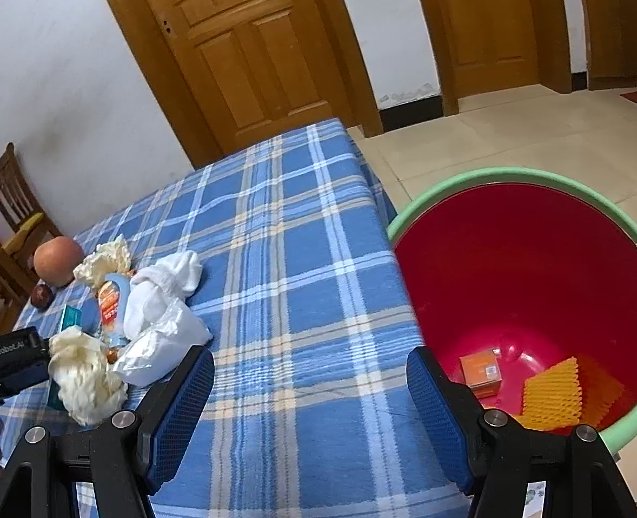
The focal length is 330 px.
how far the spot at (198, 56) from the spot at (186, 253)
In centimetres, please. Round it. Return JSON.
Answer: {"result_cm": 165}
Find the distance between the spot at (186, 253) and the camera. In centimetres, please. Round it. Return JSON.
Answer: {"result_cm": 25}
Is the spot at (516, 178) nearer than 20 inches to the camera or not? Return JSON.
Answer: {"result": true}
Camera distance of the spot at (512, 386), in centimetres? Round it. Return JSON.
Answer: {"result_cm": 35}
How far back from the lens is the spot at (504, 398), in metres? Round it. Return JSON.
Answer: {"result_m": 0.34}
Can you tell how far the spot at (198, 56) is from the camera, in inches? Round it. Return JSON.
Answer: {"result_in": 56}
